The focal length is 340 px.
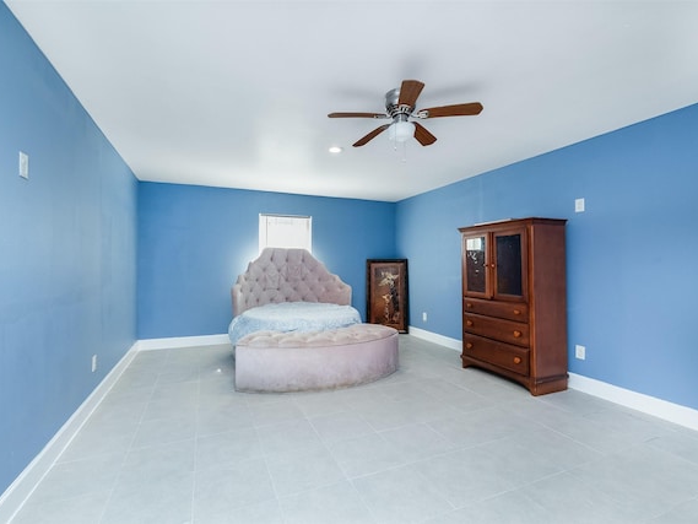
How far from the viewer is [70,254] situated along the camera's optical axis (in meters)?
2.14

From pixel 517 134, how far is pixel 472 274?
60.1 inches

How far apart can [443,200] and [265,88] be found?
3.43 meters

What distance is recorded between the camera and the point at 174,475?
1827mm

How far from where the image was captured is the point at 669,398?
8.71ft

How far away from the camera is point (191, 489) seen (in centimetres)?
172

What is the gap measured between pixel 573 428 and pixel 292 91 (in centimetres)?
311

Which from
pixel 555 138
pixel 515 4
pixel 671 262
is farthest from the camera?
pixel 555 138

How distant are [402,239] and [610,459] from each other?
425 centimetres

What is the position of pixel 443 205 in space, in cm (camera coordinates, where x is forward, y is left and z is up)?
(503, -139, 84)

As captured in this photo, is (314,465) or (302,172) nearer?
(314,465)

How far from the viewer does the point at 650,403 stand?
2756 mm

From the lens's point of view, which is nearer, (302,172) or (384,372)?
(384,372)

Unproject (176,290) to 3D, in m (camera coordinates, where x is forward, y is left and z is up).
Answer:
(4.72, 2.48, -0.40)

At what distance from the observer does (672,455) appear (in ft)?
7.06

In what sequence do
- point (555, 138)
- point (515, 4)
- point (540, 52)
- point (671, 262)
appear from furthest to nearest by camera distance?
point (555, 138) → point (671, 262) → point (540, 52) → point (515, 4)

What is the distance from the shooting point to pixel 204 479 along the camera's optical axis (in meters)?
1.80

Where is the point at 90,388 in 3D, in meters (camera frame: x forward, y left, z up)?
(2.54, 2.01, -0.98)

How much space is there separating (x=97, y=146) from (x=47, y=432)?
215 cm

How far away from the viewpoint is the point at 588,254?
322 centimetres

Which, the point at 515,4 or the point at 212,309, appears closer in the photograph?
the point at 515,4

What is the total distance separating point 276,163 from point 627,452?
386cm

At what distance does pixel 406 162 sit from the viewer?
3.88 m
